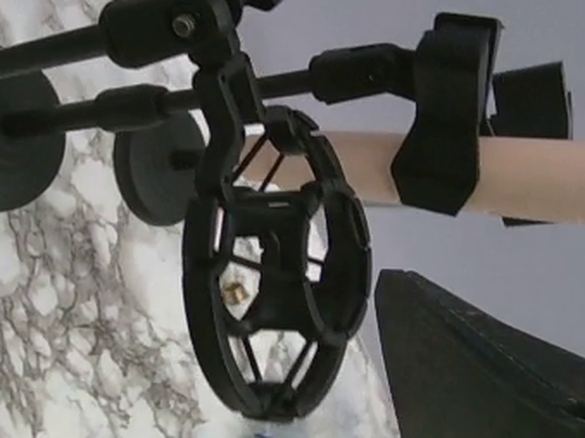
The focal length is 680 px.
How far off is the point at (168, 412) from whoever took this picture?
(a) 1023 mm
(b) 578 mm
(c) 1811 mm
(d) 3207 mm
(b)
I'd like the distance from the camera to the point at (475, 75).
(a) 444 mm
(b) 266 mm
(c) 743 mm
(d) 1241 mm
(b)
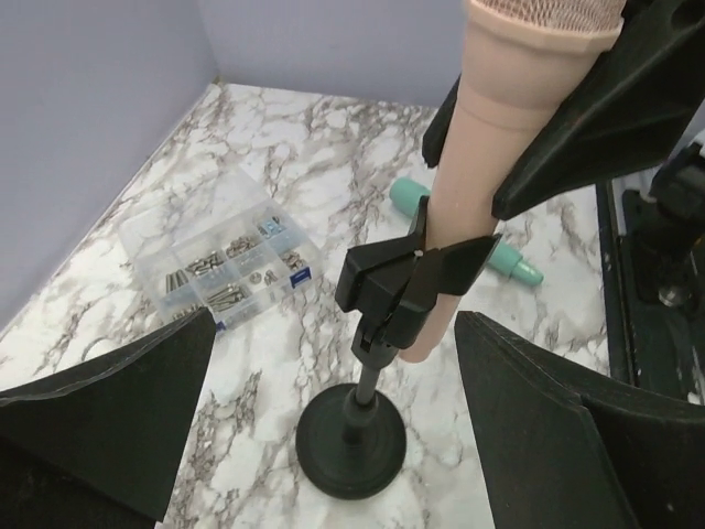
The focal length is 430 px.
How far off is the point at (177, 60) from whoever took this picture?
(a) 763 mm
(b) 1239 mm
(a)
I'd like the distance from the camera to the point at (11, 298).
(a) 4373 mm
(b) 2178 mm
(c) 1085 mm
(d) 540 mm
(d)
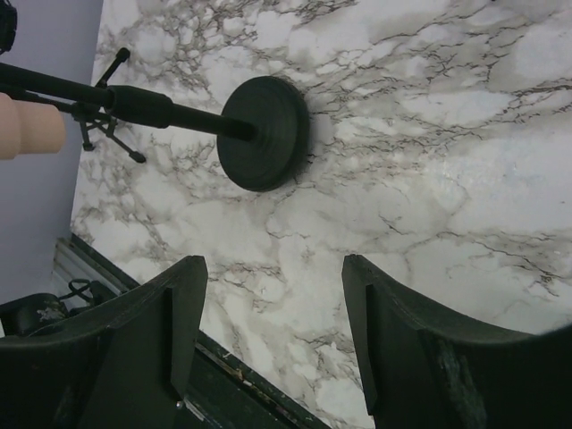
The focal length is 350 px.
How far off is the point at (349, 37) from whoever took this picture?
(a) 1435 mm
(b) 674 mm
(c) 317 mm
(c)
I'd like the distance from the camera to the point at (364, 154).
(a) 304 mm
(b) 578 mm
(a)
